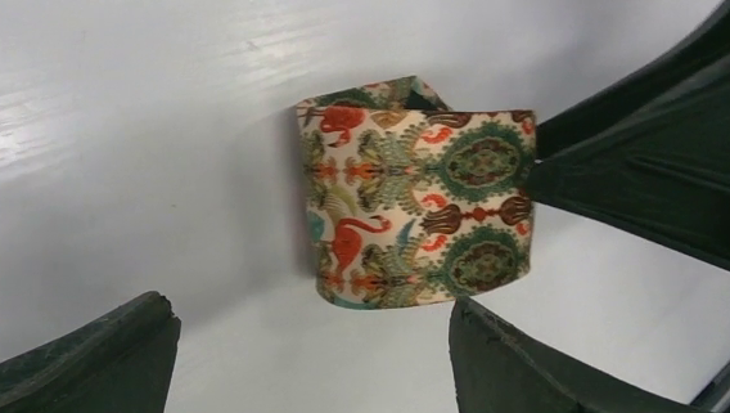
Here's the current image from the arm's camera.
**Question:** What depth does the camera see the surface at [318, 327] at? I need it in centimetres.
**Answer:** 23.4 cm

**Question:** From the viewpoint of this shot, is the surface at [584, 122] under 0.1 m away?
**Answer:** no

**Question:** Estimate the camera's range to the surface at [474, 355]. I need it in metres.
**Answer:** 0.121 m

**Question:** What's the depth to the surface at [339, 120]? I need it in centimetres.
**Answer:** 19.7 cm

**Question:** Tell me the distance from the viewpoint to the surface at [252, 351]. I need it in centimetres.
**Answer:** 21.7 cm

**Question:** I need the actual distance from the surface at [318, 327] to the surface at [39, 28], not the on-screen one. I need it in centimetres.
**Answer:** 15.0 cm

